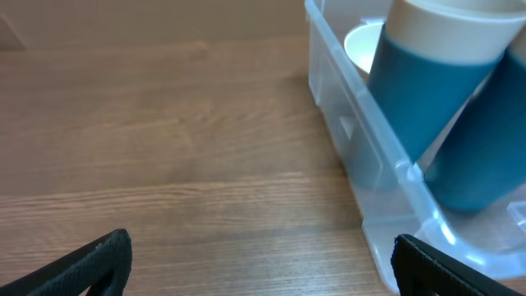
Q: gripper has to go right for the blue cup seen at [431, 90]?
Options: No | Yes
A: Yes
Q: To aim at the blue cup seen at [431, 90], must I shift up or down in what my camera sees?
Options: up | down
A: up
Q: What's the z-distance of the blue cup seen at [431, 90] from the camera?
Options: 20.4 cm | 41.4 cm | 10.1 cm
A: 20.4 cm
